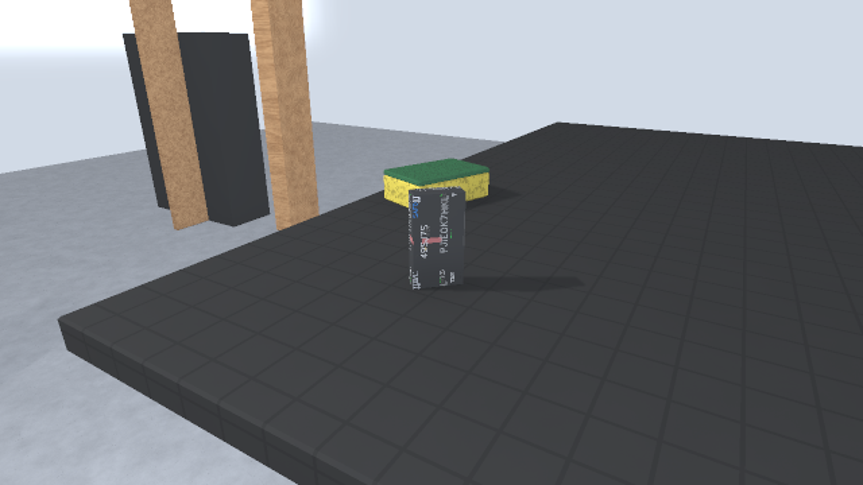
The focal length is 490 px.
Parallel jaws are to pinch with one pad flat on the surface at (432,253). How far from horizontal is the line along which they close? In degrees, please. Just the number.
0
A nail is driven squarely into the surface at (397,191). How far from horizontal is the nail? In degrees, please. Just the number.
0
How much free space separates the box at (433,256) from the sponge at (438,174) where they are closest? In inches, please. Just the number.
6.8
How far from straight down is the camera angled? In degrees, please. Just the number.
68
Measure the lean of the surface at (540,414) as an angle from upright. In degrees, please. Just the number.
90
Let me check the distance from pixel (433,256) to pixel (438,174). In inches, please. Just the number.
8.8
